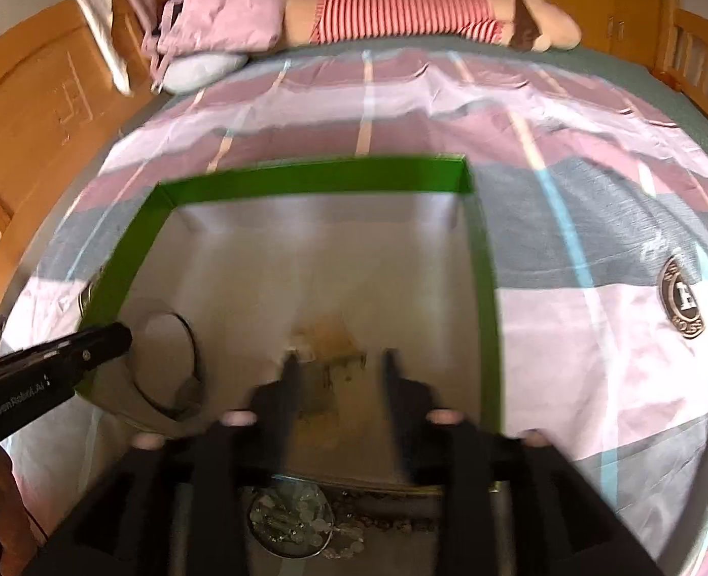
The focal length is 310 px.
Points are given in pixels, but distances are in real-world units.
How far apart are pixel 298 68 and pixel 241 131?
290 millimetres

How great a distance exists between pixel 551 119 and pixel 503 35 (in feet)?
1.677

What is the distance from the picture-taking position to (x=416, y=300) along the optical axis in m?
0.227

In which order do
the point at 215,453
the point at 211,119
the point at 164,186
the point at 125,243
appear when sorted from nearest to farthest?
the point at 215,453, the point at 125,243, the point at 164,186, the point at 211,119

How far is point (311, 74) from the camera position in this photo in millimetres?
523

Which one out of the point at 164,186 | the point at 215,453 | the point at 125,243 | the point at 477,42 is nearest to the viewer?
the point at 215,453

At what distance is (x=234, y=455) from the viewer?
6.4 cm

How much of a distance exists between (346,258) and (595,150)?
1.149 feet

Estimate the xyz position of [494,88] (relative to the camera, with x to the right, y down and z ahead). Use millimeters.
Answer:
(245, -340, 418)

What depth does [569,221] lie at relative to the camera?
246 mm

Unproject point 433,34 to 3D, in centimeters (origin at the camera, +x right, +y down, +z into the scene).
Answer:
(23.8, -72.6, 66.1)

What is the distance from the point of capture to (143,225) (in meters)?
0.234

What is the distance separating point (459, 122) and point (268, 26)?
612 mm

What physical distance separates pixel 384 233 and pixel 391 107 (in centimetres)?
25.2

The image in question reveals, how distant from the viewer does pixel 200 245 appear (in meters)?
0.290

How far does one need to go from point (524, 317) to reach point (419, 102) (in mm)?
347

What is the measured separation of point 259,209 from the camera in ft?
0.998

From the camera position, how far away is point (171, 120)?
53.2 cm

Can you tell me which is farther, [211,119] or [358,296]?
[211,119]

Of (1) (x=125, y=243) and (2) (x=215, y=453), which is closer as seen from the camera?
(2) (x=215, y=453)

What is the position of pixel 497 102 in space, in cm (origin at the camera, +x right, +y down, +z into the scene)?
(18.9, -23.7, 32.2)

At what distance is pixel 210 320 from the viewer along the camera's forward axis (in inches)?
9.46

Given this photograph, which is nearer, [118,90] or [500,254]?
[500,254]
